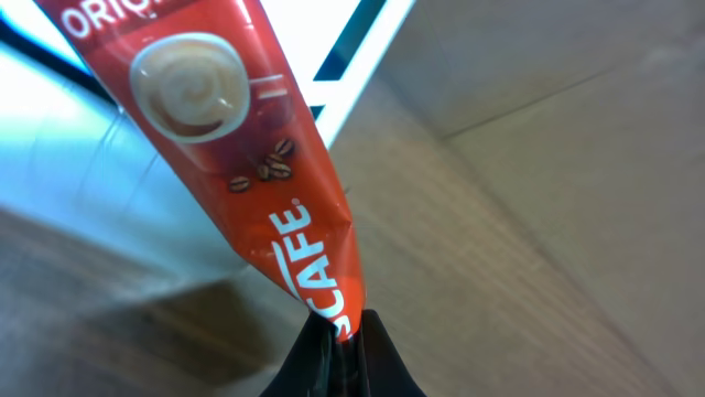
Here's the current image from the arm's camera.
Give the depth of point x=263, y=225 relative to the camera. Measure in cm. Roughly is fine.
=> 7 cm, roughly.
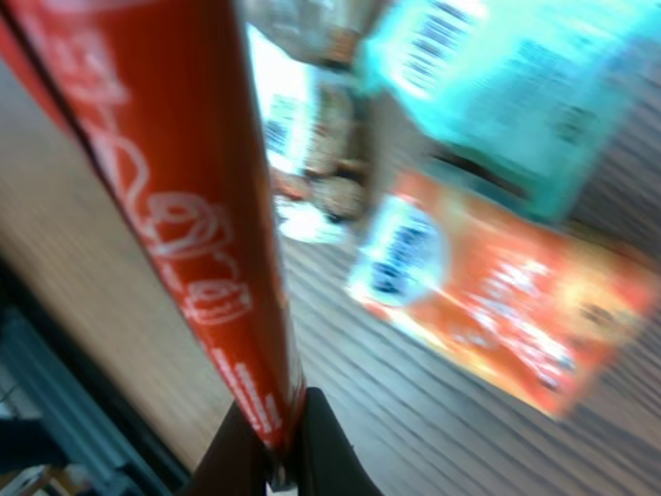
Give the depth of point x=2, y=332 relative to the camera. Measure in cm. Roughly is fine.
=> 28 cm, roughly.
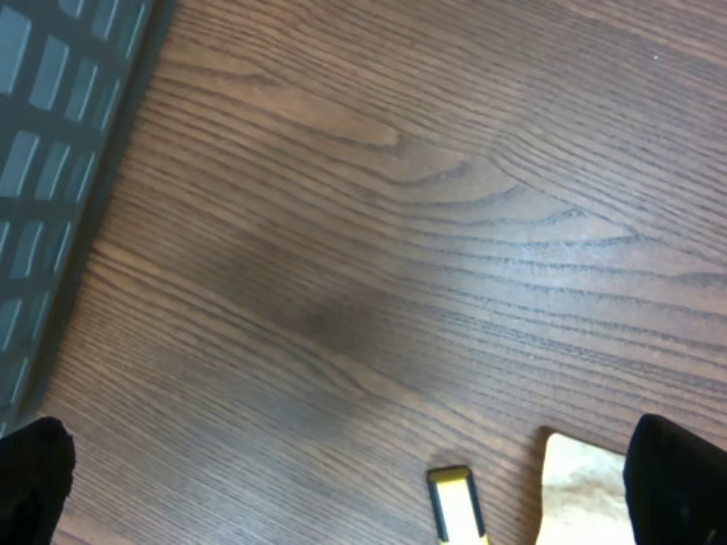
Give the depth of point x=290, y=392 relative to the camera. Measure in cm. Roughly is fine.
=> 28 cm, roughly.
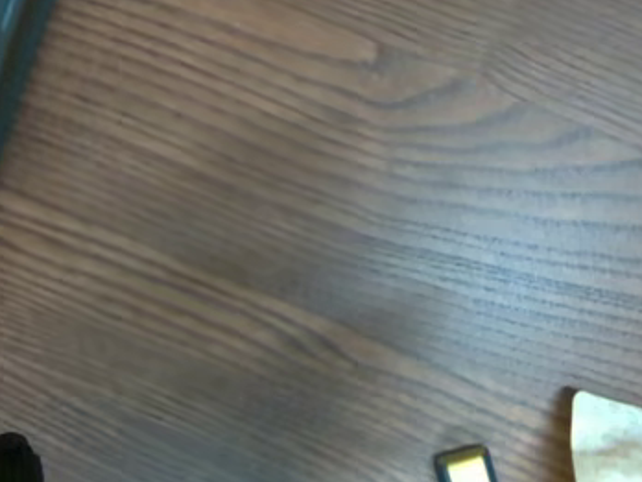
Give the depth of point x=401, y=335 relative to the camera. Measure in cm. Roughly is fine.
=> 27 cm, roughly.
